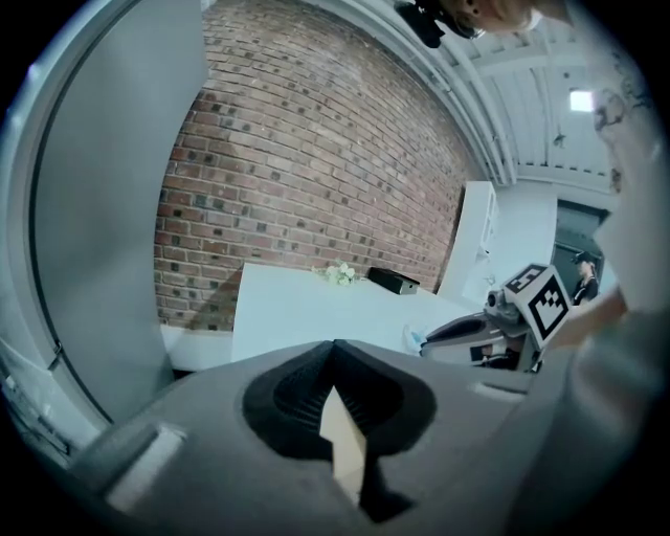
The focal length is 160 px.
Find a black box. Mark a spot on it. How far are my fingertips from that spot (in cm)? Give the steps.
Where the fingertips would meet: at (348, 339), depth ~ 11.0 cm
Black box: at (399, 284), depth ~ 82.6 cm
Ahead = object depth - fingertip depth = 82.6 - 11.0 = 71.6 cm
Right of the fingertips ~ 32.8 cm
Down from the fingertips ~ 4.2 cm
Total distance = sqrt(ahead**2 + right**2 + down**2) = sqrt(71.6**2 + 32.8**2 + 4.2**2) = 78.9 cm
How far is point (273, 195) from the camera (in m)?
0.630
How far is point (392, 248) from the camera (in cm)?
107.5
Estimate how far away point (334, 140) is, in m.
0.670
